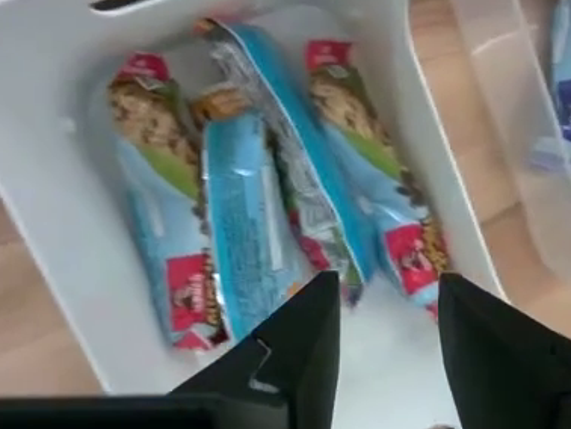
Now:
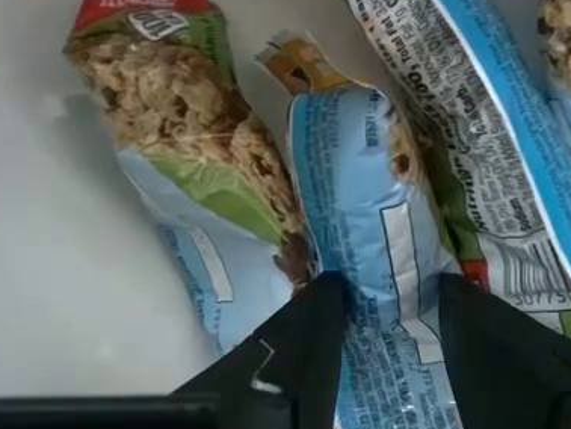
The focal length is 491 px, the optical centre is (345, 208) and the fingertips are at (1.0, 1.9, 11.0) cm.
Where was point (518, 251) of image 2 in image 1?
[310, 199]
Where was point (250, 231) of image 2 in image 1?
[180, 188]
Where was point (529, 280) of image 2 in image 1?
[317, 216]
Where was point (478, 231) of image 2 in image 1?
[293, 193]
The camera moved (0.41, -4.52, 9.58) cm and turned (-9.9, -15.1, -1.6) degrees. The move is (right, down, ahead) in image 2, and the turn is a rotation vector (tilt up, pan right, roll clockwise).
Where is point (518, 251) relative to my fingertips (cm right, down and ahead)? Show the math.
Match in image 1: (310, 199)
Lens distortion: small
Without the rotation = (310, 199) rotated by (9.9, 15.1, 1.6) degrees = (443, 112)
Disparity in y = 112 - 251 = -139 px
Pixels from centre = 112 - 208 = -96 px
Depth = (focal length · move down - pixels from centre · move ahead) / disparity = (491 · (-4.52) - (-96) · 9.58) / (-139) = (-2219.32 - (-919.68)) / (-139) = -1299.64 / (-139) = 9.3 cm
Right of the camera = (x - centre x) · depth / focal length = (518 - 345) · 9.3 / 491 = 3.3 cm
Down from the camera = (y - centre y) · depth / focal length = (251 - 208) · 9.3 / 491 = 0.8 cm
From the fingertips = (right, down, depth) - fingertips = (3.3, 0.8, 9.3) - (1.0, 1.9, 11.0) = (2.3, -1.1, -1.7) cm
If I closed now, would that point be between the fingertips? maybe
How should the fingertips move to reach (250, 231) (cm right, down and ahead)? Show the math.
Match in image 1: (180, 188)
Lens distortion: small
Without the rotation = (180, 188) rotated by (9.9, 15.1, 1.6) degrees = (315, 102)
Disparity in y = 102 - 231 = -129 px
Pixels from centre = 102 - 208 = -106 px
Depth = (focal length · move down - pixels from centre · move ahead) / disparity = (491 · (-4.52) - (-106) · 9.58) / (-129) = (-2219.32 - (-1015.48)) / (-129) = -1203.84 / (-129) = 9.3 cm
Right of the camera = (x - centre x) · depth / focal length = (250 - 345) · 9.3 / 491 = -1.8 cm
Down from the camera = (y - centre y) · depth / focal length = (231 - 208) · 9.3 / 491 = 0.4 cm
From the fingertips = (right, down, depth) - fingertips = (-1.8, 0.4, 9.3) - (1.0, 1.9, 11.0) = (-2.8, -1.5, -1.7) cm
If I closed now, would that point be between the fingertips? no
